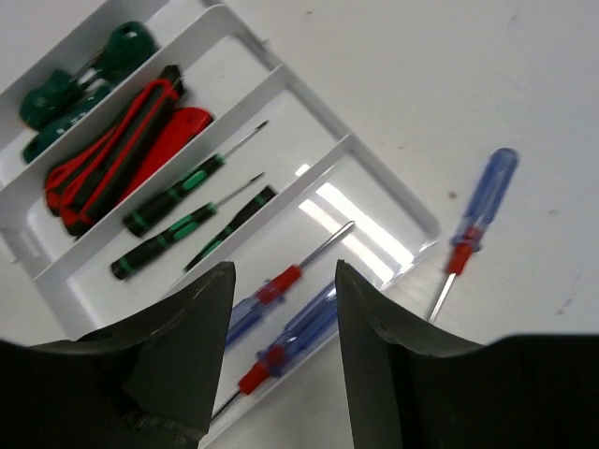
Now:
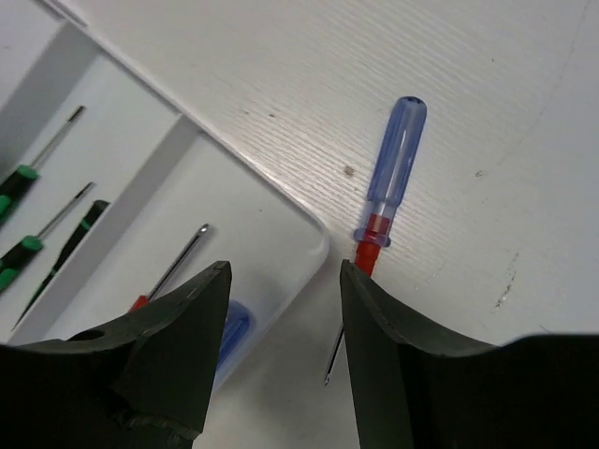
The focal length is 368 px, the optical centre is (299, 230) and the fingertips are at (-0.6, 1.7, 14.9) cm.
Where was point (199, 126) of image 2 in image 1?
[359, 144]
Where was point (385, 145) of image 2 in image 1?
[483, 180]
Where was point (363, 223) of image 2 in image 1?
[461, 232]
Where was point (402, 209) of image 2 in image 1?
[492, 226]
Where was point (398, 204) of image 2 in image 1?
[490, 221]
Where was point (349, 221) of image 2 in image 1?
[449, 230]
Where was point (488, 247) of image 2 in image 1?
[555, 266]
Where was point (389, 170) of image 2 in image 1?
[485, 197]
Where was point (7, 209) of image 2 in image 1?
[201, 180]
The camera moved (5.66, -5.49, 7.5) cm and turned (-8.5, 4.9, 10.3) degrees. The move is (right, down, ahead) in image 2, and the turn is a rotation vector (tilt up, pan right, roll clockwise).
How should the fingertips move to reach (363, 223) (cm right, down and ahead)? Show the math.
Same point in image 1: (461, 232)
Lens distortion: small
With the camera's turn undone = (461, 232) rotated by (8.5, -4.9, -10.3) degrees = (420, 152)
Shift in y = 152 - 223 = -71 px
Pixels from centre = 152 - 230 = -78 px
Depth = (focal length · move down - pixels from centre · move ahead) / shift = (368 · (-5.49) - (-78) · 7.5) / (-71) = (-2020.32 - (-585)) / (-71) = -1435.32 / (-71) = 20.2 cm
Right of the camera = (x - centre x) · depth / focal length = (363 - 299) · 20.2 / 368 = 3.5 cm
Down from the camera = (y - centre y) · depth / focal length = (223 - 230) · 20.2 / 368 = -0.4 cm
Offset = (right, down, depth) - fingertips = (3.5, -0.4, 20.2) - (-0.6, 1.7, 14.9) = (4.1, -2.1, 5.3) cm
Would closing now pinch that exact spot? no
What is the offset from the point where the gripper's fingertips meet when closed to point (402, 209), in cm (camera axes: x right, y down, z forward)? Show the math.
Same point in image 1: (492, 226)
Lens distortion: small
With the camera's turn undone = (492, 226) rotated by (8.5, -4.9, -10.3) degrees = (448, 141)
Shift in y = 141 - 209 = -68 px
Pixels from centre = 141 - 230 = -89 px
Depth = (focal length · move down - pixels from centre · move ahead) / shift = (368 · (-5.49) - (-89) · 7.5) / (-68) = (-2020.32 - (-667.5)) / (-68) = -1352.82 / (-68) = 19.9 cm
Right of the camera = (x - centre x) · depth / focal length = (402 - 299) · 19.9 / 368 = 5.6 cm
Down from the camera = (y - centre y) · depth / focal length = (209 - 230) · 19.9 / 368 = -1.1 cm
Offset = (right, down, depth) - fingertips = (5.6, -1.1, 19.9) - (-0.6, 1.7, 14.9) = (6.2, -2.8, 5.0) cm
Would closing now pinch that exact spot? no
